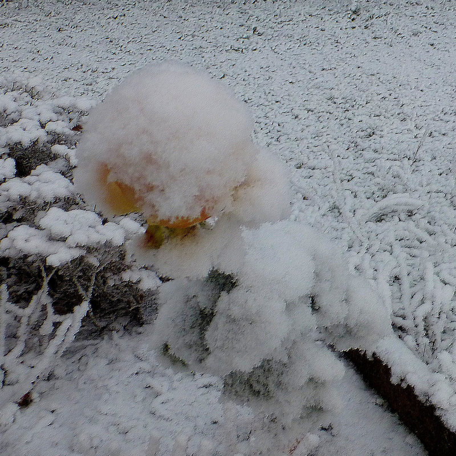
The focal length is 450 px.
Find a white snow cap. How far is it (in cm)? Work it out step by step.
Position in the image: (176, 150)
Opposite edges: (86, 123), (286, 184)
Size in the image = sqrt((286 - 86)^2 + (184 - 123)^2) = 209 px
Actual size: about 10.0 cm
Distance = focal length * actual size / size in the image = 450 * 10.0 / 209 = 21.5 cm
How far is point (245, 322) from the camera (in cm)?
29.5
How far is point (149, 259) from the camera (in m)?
0.248
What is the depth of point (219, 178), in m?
0.215
